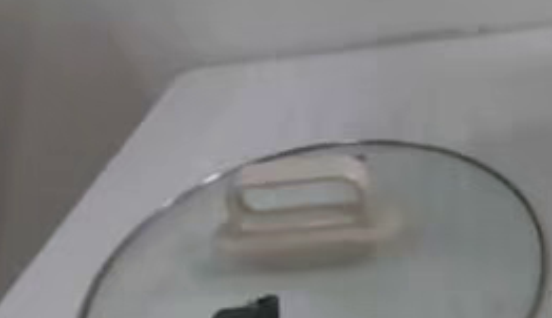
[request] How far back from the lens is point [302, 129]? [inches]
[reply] Around 23.8in.
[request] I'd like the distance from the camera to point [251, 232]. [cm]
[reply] Around 43.0cm.
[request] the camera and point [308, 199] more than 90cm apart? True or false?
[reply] False.
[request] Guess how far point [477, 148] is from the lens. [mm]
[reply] Around 510mm.
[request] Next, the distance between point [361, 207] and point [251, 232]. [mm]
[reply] Around 70mm.
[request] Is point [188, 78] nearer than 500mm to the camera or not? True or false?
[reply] False.
